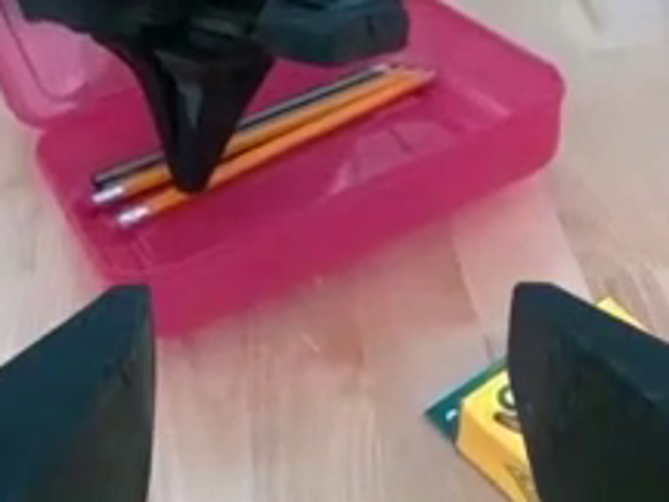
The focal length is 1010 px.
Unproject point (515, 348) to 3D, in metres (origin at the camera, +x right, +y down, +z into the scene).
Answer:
(0.019, 0.010, 0.110)

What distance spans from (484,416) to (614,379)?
263 mm

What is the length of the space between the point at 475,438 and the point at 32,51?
0.938ft

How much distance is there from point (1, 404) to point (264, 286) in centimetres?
31.9

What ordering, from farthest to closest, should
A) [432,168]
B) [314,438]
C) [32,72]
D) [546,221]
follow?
[32,72], [546,221], [432,168], [314,438]

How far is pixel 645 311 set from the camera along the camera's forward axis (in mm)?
406

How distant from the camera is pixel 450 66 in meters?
0.492

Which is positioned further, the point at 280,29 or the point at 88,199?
the point at 88,199

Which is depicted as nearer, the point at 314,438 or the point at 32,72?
the point at 314,438

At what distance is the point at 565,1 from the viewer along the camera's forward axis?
564 millimetres

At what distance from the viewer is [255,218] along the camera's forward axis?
17.88 inches

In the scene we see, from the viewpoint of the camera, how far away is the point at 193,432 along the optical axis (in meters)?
0.380

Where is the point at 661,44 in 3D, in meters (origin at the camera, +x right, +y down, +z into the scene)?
(0.168, -0.108, 0.528)

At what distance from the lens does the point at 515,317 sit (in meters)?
0.110

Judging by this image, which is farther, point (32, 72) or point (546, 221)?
point (32, 72)

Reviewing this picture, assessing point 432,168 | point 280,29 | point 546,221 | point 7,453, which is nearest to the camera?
point 7,453

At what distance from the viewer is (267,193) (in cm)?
46.6

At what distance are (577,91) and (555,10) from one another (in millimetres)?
74

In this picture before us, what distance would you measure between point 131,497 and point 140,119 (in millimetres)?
405

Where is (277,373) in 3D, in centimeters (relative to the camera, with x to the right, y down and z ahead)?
(-2.3, 4.7, 39.7)

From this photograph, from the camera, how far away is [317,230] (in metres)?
0.393

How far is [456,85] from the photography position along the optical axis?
0.489 meters

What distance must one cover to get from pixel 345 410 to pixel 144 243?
12.7 cm
